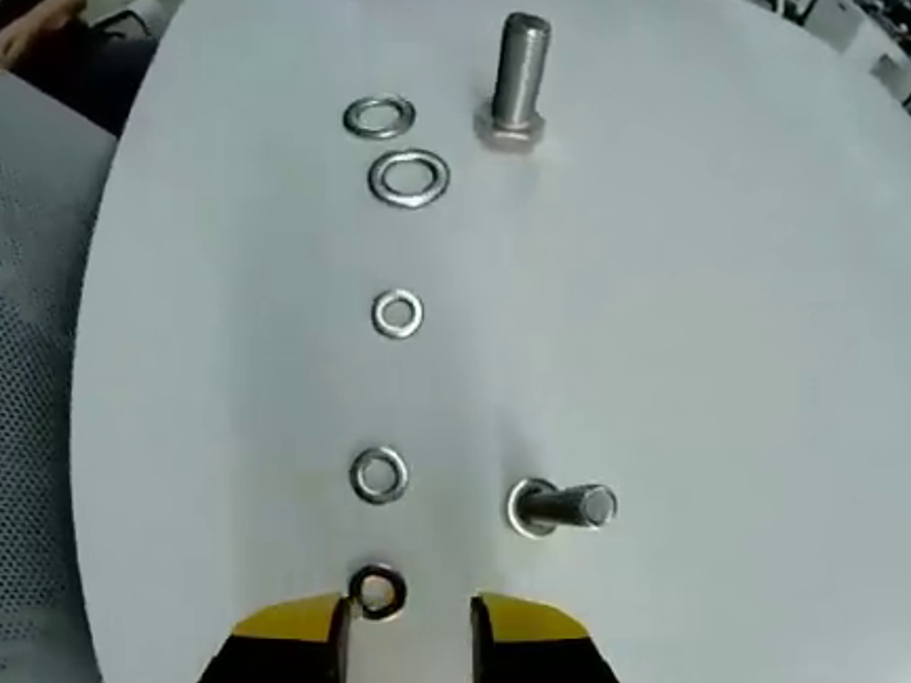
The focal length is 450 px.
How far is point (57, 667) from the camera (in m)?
0.148
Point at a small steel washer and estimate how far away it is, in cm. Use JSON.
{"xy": [389, 456], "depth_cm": 15.0}
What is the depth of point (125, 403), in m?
0.163
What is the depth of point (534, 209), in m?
0.172
